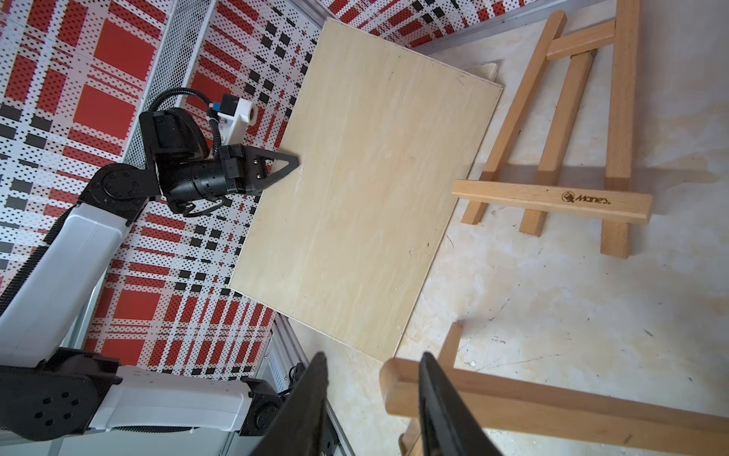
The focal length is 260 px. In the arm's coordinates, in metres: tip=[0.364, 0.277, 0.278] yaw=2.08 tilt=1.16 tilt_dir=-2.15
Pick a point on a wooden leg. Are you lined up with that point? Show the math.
Wooden leg: at (507, 404)
Where the gripper would land if lowered vertically: (459, 371)
Error right in the picture ≈ 0.018 m
Error up in the picture ≈ -0.013 m
Picture right, in the arm's axes = (cos(yaw), sin(yaw)) = (cos(2.08), sin(2.08)) = (-0.487, 0.873)
Picture up, in the arm's axes = (-sin(yaw), cos(yaw)) = (-0.873, -0.487)
Move = error right × picture right + error up × picture up = 0.018 × (-0.487, 0.873) + (-0.013) × (-0.873, -0.487) = (0.003, 0.022) m
Target = tip + move = (0.364, 0.277) + (0.003, 0.022) = (0.367, 0.299) m
Distance to move = √(0.003² + 0.022²) = 0.022 m
Lined up (within 0.02 m)? 0.022 ≥ 0.02, so no
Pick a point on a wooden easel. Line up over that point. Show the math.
Wooden easel: at (613, 205)
Where the gripper would land if lowered vertically: (459, 371)
Error right in the picture ≈ 0.087 m
Error up in the picture ≈ 0.122 m
Picture right, in the arm's axes = (cos(yaw), sin(yaw)) = (cos(2.08), sin(2.08)) = (-0.487, 0.873)
Picture up, in the arm's axes = (-sin(yaw), cos(yaw)) = (-0.873, -0.487)
Move = error right × picture right + error up × picture up = 0.087 × (-0.487, 0.873) + 0.122 × (-0.873, -0.487) = (-0.149, 0.017) m
Target = tip + move = (0.364, 0.277) + (-0.149, 0.017) = (0.215, 0.294) m
Distance to move = √((-0.149)² + 0.017²) = 0.150 m
Lined up before the move (within 0.02 m)? 0.150 ≥ 0.02, so no
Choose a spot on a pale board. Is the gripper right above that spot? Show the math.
Pale board: at (388, 124)
Where the gripper would land if lowered vertically: (459, 371)
Error right in the picture ≈ -0.114 m
Error up in the picture ≈ 0.326 m
Picture right, in the arm's axes = (cos(yaw), sin(yaw)) = (cos(2.08), sin(2.08)) = (-0.487, 0.873)
Picture up, in the arm's axes = (-sin(yaw), cos(yaw)) = (-0.873, -0.487)
Move = error right × picture right + error up × picture up = -0.114 × (-0.487, 0.873) + 0.326 × (-0.873, -0.487) = (-0.229, -0.258) m
Target = tip + move = (0.364, 0.277) + (-0.229, -0.258) = (0.135, 0.019) m
Distance to move = √((-0.229)² + (-0.258)²) = 0.345 m
Lined up (within 0.02 m)? 0.345 ≥ 0.02, so no
